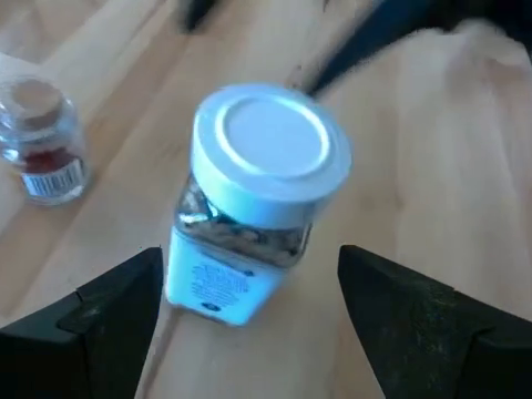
Which way along the image's horizontal axis does the spice jar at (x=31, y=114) need to go to meet the white round lid? Reply with left or right.
Answer: right
width of the spice jar more than 20 mm? Answer yes or no.
Answer: yes
Does the white round lid measure more than 18 mm in width? Answer yes or no.
Answer: yes
compared to the white round lid, is the spice jar farther from or closer to the camera?
Answer: farther
